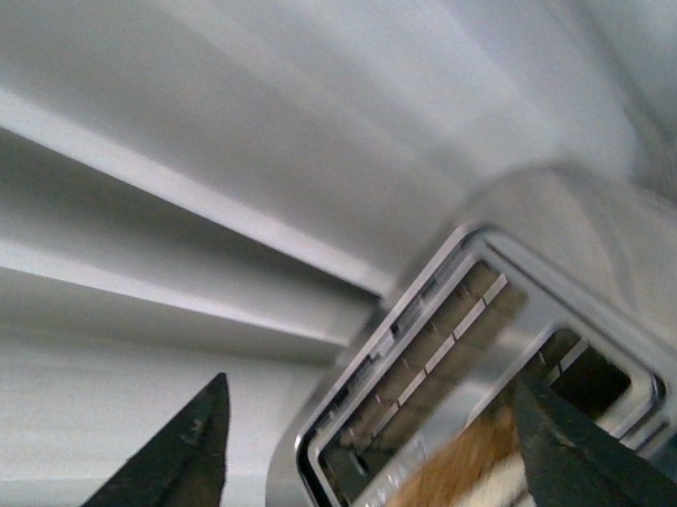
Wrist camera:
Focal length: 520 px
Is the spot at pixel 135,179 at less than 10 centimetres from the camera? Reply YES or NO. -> NO
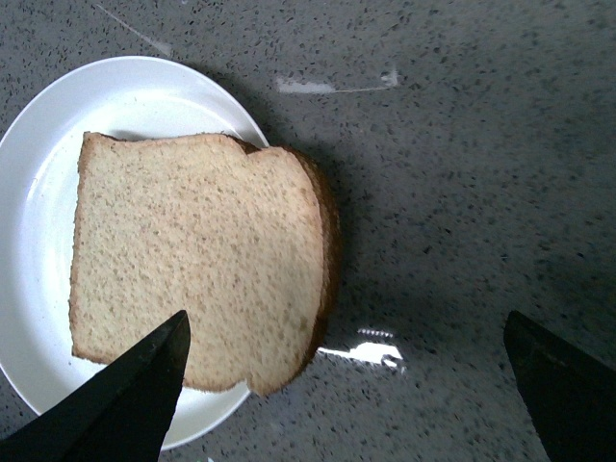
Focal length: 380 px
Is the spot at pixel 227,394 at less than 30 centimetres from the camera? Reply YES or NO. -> YES
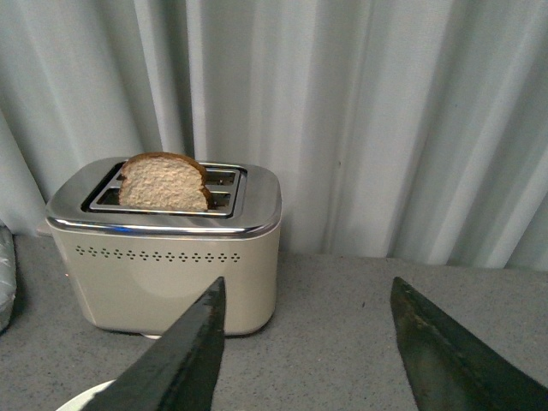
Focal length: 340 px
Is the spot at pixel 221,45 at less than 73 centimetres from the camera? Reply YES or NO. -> YES
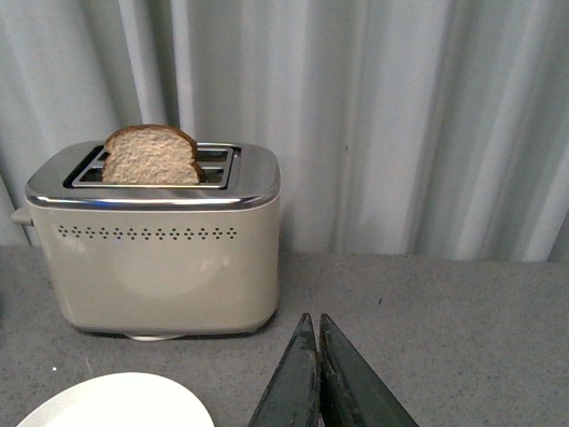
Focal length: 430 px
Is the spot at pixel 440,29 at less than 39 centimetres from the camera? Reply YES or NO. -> NO
